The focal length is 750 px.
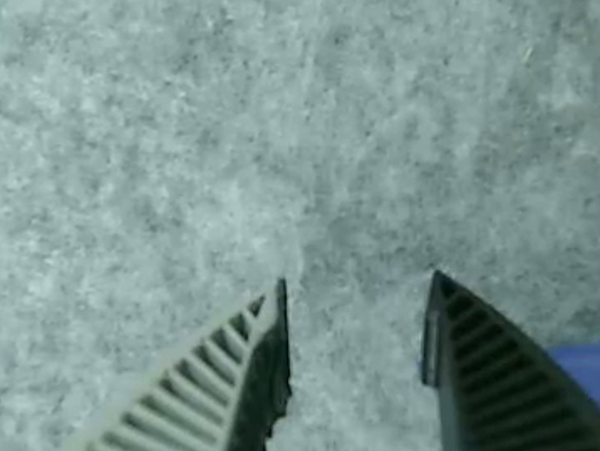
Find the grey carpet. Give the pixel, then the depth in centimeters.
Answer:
[342, 9], 13.7 centimeters

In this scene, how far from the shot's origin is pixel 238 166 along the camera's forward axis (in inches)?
5.57

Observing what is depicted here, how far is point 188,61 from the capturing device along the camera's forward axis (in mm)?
140

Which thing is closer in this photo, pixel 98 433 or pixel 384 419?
pixel 98 433

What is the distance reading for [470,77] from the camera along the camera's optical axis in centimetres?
13.7

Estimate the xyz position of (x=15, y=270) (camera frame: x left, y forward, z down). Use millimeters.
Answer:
(52, 146, 8)

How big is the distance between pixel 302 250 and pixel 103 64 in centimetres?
4.9

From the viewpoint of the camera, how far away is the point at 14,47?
5.55 inches

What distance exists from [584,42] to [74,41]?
0.09 m

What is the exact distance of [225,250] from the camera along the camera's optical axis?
0.14 m

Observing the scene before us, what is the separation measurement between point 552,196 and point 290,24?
0.191 ft

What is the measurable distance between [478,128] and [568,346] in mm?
44

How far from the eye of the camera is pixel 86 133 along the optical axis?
5.60 inches

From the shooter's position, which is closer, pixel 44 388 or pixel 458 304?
pixel 458 304

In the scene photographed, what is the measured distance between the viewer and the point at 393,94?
13.8 cm

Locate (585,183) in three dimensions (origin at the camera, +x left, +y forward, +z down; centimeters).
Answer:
(-5.4, 13.8, -0.8)

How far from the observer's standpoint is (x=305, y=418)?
0.479ft
